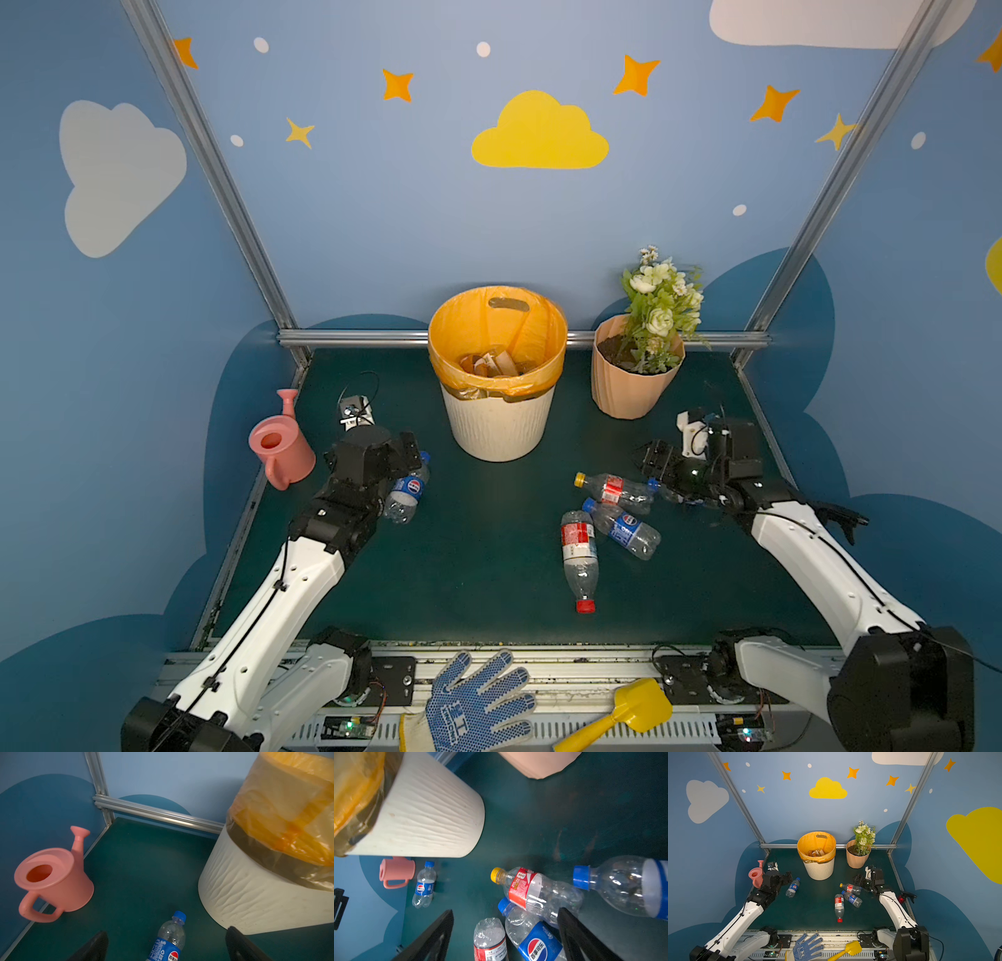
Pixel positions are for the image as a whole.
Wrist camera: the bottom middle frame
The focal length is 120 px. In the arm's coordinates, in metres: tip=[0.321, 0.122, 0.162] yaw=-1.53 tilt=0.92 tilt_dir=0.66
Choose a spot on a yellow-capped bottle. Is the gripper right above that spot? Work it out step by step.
Yellow-capped bottle: at (532, 889)
Going straight down, the gripper lands at: (540, 898)
Gap right in the image ≈ -0.010 m
Gap up in the image ≈ 0.010 m
Image right, in the arm's axes = (cos(yaw), sin(yaw)) = (cos(-1.53), sin(-1.53)) = (0.041, -0.999)
Image up, in the arm's axes = (-sin(yaw), cos(yaw)) = (0.999, 0.041)
Move = gap right × image right + gap up × image up = -0.010 × (0.041, -0.999) + 0.010 × (0.999, 0.041) = (0.010, 0.010) m
Goal = tip + move = (0.321, 0.122) + (0.010, 0.010) = (0.331, 0.132) m
Length of the move = √(0.010² + 0.010²) = 0.014 m
Lined up (within 0.02 m)? 0.014 < 0.02, so yes
